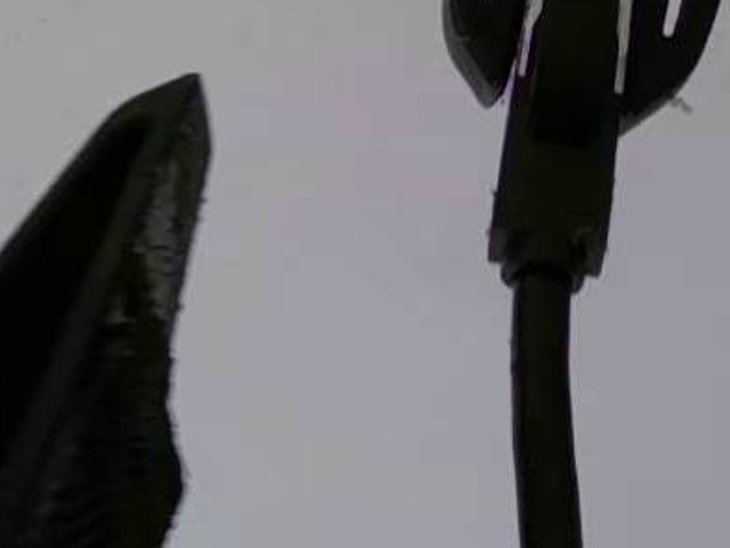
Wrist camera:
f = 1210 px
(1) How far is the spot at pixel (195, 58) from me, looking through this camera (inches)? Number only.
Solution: 19.9
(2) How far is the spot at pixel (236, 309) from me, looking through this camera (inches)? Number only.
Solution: 18.8
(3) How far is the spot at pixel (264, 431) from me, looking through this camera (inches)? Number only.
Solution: 18.5
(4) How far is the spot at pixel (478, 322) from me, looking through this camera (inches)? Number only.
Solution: 19.6
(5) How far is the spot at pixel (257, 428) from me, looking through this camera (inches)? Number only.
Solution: 18.4
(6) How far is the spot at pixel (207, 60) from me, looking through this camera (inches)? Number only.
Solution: 19.9
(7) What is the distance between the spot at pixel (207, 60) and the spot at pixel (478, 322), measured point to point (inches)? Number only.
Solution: 6.2
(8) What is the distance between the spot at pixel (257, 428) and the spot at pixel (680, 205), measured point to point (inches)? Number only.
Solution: 8.4
